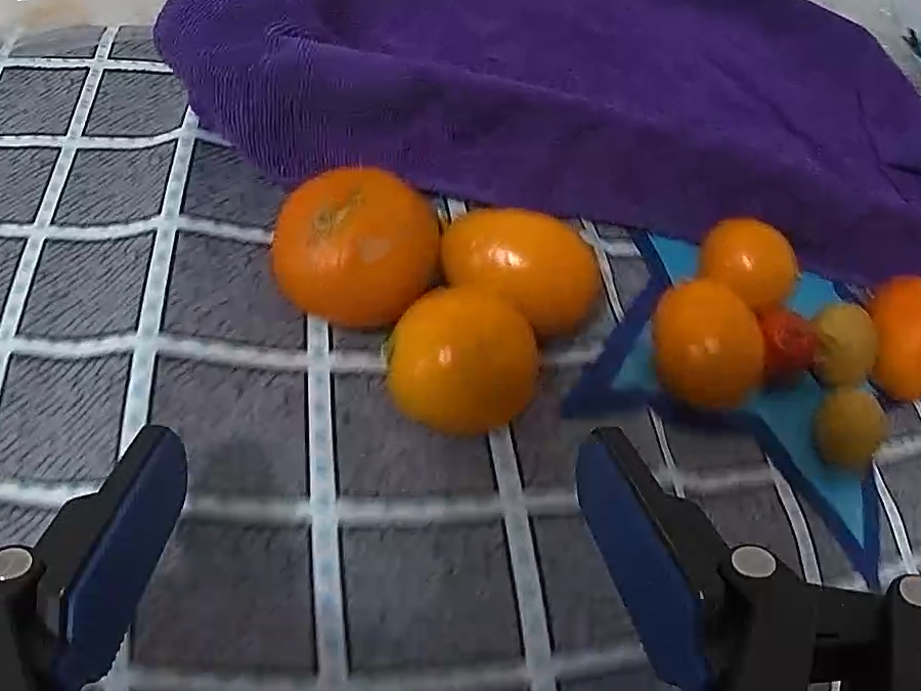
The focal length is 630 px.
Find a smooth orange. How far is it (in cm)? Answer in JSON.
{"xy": [356, 240], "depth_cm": 14.5}
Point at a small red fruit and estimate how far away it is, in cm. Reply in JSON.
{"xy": [789, 337], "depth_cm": 15.4}
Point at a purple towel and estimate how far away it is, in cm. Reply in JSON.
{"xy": [476, 46], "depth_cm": 24.6}
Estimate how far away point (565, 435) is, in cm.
14.6
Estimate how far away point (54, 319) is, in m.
0.15
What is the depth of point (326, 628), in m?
0.11
